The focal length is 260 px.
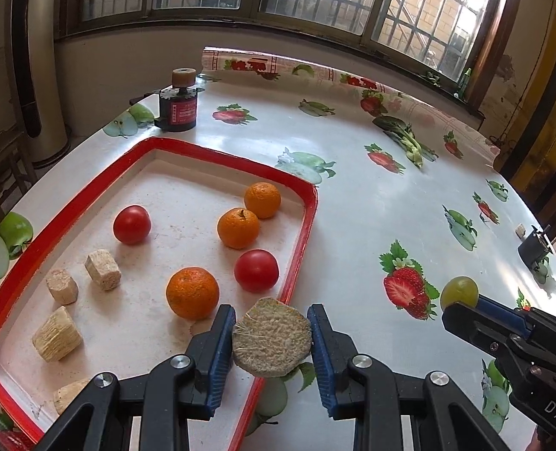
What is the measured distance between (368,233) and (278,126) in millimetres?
242

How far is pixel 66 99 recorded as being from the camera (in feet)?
4.308

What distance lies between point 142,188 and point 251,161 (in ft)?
0.393

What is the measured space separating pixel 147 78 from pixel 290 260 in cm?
160.3

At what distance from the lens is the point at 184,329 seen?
6.50 inches

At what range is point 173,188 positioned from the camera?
10.26 inches

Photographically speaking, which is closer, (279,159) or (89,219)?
(89,219)

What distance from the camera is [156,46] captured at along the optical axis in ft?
3.699

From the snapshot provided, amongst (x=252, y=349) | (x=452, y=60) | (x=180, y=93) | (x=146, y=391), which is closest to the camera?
(x=146, y=391)

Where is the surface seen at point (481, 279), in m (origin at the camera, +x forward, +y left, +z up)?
(0.274, -0.278, -0.067)

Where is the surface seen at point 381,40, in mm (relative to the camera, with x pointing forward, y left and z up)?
(1112, -578, 1039)

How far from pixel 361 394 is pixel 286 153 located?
330 mm

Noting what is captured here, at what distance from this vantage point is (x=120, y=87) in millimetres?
1302

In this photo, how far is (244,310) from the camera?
0.186 m

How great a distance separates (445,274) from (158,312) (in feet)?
0.992

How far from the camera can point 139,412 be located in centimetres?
5.8

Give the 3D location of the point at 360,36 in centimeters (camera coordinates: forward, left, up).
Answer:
(107.2, -43.9, 100.5)

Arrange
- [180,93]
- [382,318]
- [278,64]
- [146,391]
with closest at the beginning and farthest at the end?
[146,391], [382,318], [180,93], [278,64]

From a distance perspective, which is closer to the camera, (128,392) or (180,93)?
(128,392)

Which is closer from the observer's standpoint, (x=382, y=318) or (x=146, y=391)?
(x=146, y=391)

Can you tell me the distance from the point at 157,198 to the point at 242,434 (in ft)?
0.728

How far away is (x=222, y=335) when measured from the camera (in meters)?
0.092

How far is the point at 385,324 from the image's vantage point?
204 mm
